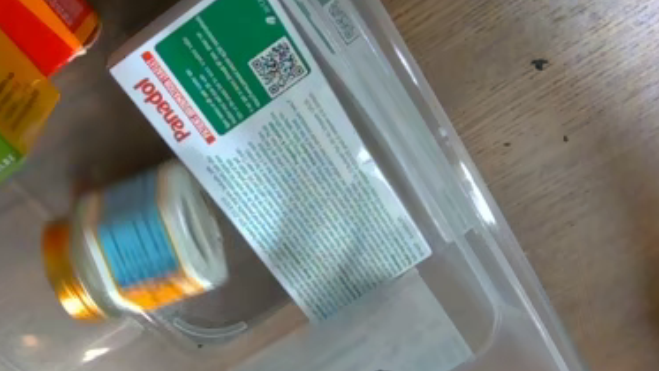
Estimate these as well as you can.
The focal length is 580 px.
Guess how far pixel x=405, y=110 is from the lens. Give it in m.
Close to 0.221 meters.
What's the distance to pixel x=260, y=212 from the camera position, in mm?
About 194 millimeters.
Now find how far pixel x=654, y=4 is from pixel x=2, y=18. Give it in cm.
About 22.0 centimeters, straight-line.
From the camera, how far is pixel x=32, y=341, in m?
Somewhere near 0.225 meters.
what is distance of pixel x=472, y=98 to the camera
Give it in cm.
I'd say 22.6 centimeters.
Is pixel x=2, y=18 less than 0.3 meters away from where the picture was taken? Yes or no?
Yes.
